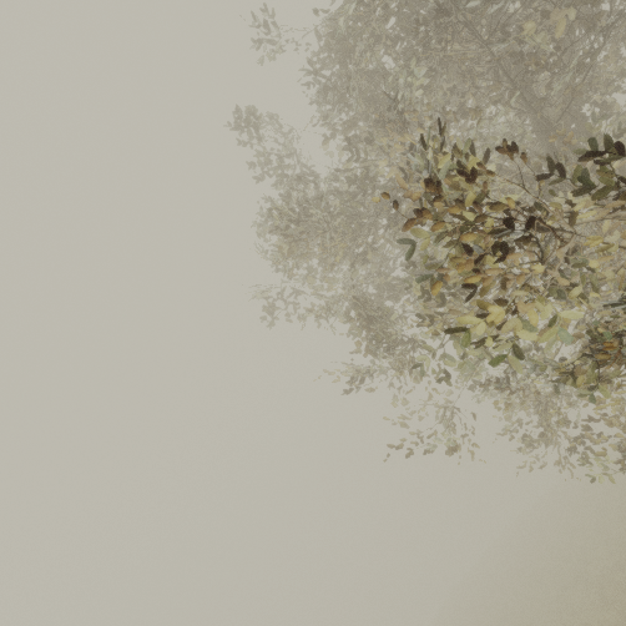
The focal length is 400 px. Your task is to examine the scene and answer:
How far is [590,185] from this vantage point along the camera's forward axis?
2846 millimetres

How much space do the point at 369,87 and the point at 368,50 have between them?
56 centimetres

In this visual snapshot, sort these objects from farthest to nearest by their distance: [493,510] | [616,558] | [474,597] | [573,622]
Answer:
[493,510]
[474,597]
[616,558]
[573,622]

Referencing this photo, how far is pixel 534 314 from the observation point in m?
2.36

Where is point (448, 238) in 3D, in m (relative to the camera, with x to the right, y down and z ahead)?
(1.20, -0.64, 3.47)

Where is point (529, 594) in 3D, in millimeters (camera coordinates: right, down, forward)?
(12533, 16260, 20918)

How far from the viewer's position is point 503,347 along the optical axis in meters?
2.34

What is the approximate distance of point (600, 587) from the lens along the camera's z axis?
14.9m

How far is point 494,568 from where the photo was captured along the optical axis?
106ft

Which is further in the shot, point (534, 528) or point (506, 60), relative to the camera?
point (534, 528)

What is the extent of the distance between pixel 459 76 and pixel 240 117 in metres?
3.79

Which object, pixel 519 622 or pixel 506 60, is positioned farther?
pixel 519 622

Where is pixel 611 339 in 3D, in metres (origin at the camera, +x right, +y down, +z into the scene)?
(2.35, 0.21, 2.93)

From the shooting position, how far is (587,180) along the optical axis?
2822 millimetres

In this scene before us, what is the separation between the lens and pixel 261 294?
8665 millimetres

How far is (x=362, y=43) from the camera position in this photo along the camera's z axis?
622 cm

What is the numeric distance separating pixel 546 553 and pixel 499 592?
17.0 ft

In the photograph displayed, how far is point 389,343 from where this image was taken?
6808 millimetres

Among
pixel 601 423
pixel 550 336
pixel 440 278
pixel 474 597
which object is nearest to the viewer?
pixel 550 336

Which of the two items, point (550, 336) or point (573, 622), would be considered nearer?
point (550, 336)
